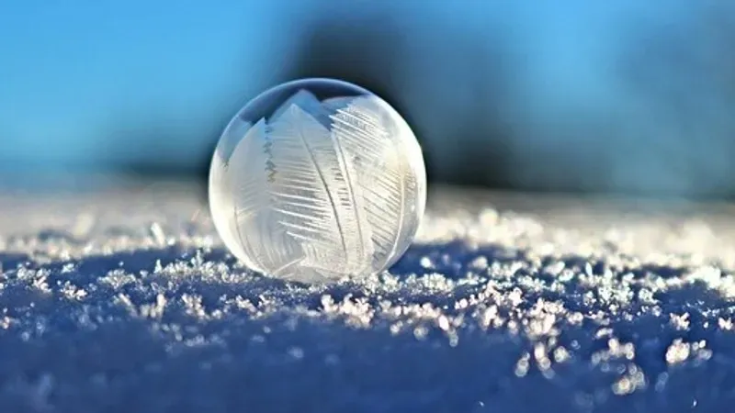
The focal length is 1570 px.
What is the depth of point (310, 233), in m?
0.290
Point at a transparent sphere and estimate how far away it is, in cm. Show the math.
Pixel: (318, 182)
Opposite edges: (209, 184), (424, 180)
Size in the image = sqrt((424 - 209)^2 + (184 - 180)^2) = 215 px
Actual size: about 4.0 cm
Distance = focal length * actual size / size in the image = 1570 * 4.0 / 215 = 29.2 cm
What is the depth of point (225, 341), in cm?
23.9
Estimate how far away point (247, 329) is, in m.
0.245
